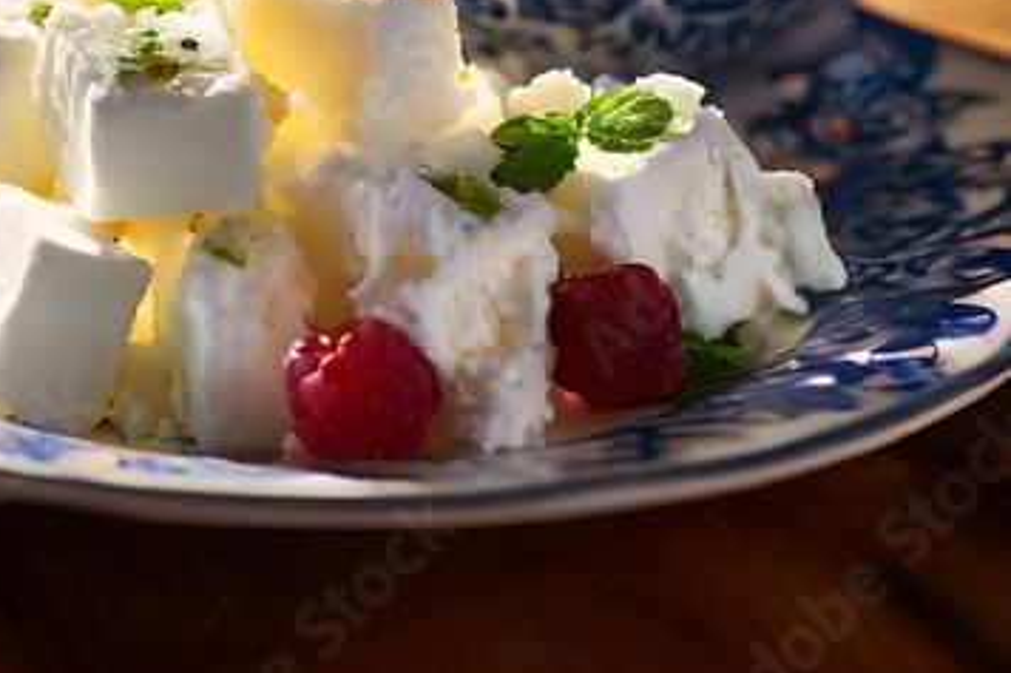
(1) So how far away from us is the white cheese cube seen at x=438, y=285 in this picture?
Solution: 20.2 inches
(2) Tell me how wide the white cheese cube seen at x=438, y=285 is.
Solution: 1.4 inches
